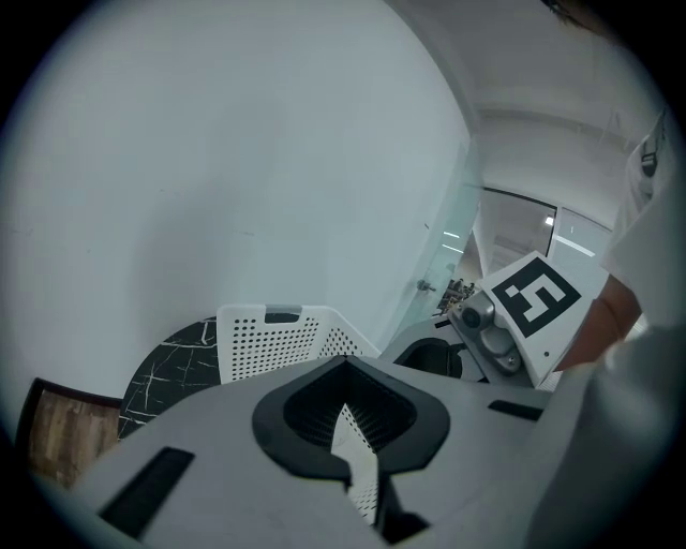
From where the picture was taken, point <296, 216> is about 53 centimeters away.
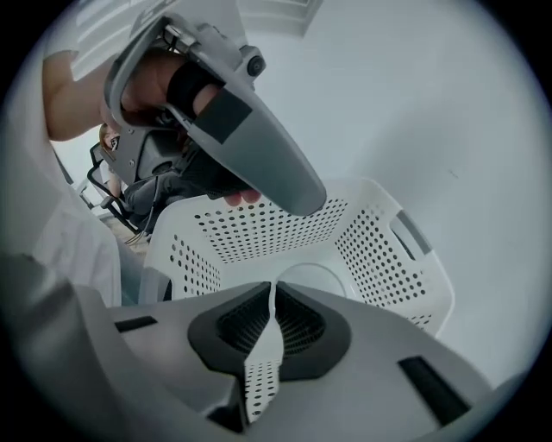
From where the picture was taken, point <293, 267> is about 30 centimeters away.
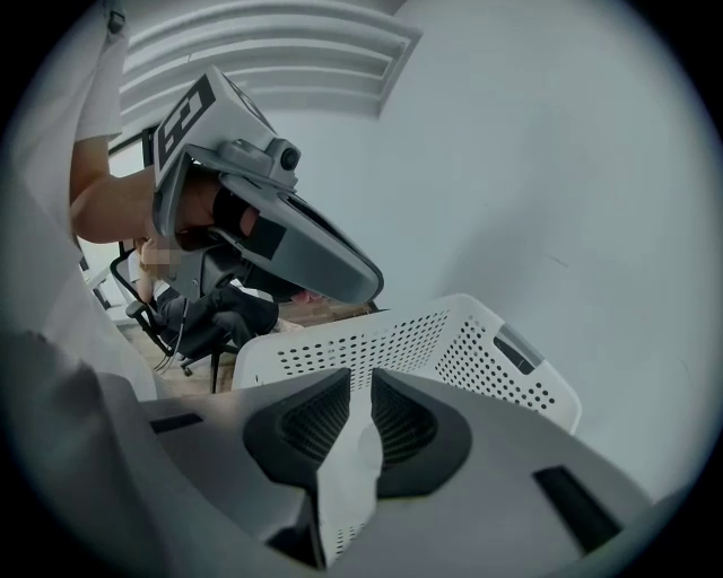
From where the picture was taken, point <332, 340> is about 21 centimeters away.
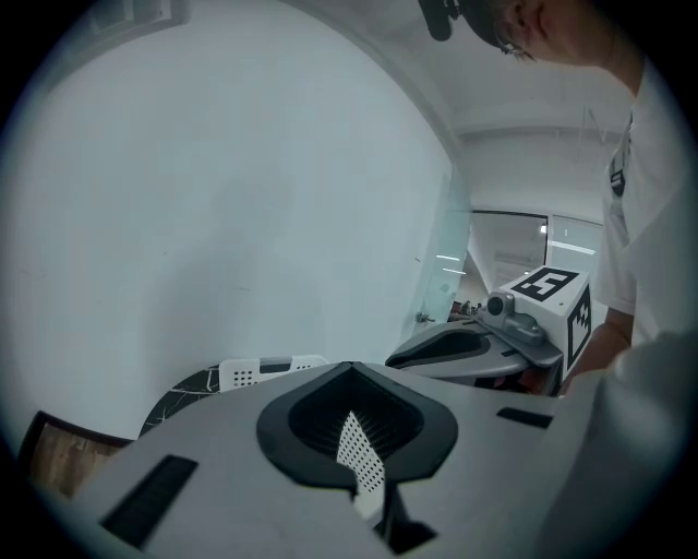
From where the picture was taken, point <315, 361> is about 40 centimeters away.
